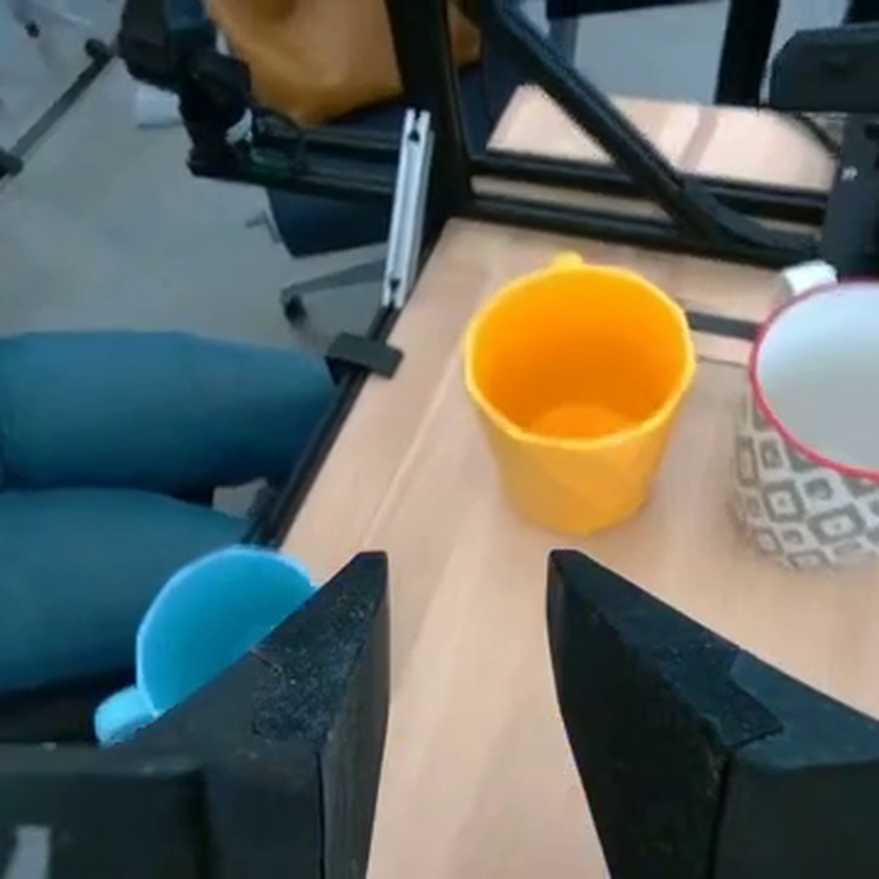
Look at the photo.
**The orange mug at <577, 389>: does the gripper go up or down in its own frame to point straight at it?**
down

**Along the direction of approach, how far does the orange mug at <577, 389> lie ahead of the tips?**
26.0 centimeters

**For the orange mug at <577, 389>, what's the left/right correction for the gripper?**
7.4 centimeters to the right

